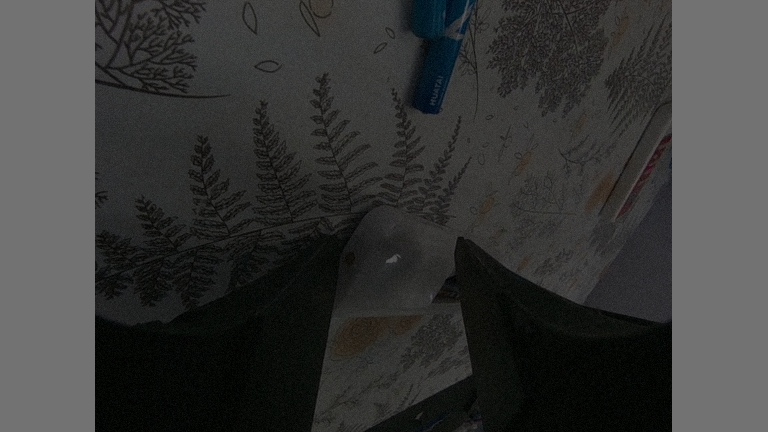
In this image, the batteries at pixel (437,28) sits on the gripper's right.
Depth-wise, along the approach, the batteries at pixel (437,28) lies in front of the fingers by 3.2 cm.
